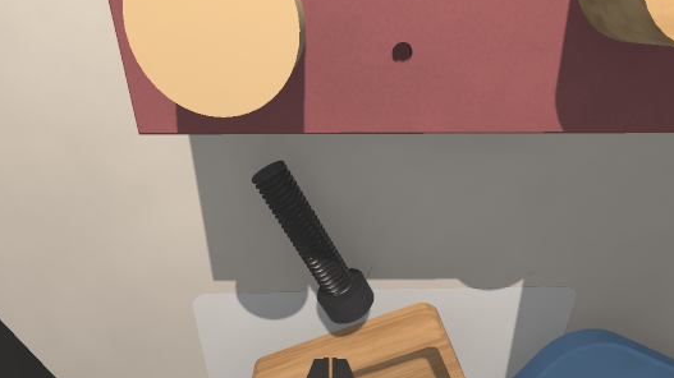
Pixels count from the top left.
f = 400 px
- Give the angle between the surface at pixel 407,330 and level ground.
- about 90 degrees
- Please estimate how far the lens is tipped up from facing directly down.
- about 23 degrees
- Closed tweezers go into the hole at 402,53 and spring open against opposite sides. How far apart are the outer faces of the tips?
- about 0.4 cm
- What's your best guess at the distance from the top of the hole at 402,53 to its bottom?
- about 0.3 cm
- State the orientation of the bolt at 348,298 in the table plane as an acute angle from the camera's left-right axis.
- about 63 degrees
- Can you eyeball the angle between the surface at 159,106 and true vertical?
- about 90 degrees
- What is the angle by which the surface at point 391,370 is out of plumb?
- about 90 degrees
